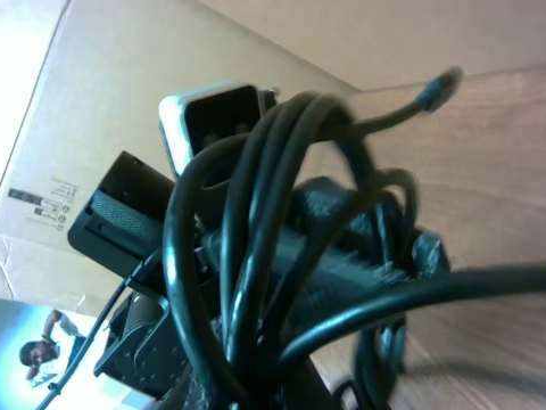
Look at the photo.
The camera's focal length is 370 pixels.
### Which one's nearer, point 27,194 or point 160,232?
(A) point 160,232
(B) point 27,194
(A)

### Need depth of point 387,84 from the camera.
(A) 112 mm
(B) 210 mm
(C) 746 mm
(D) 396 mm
(C)

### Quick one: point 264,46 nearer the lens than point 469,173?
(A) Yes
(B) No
(B)

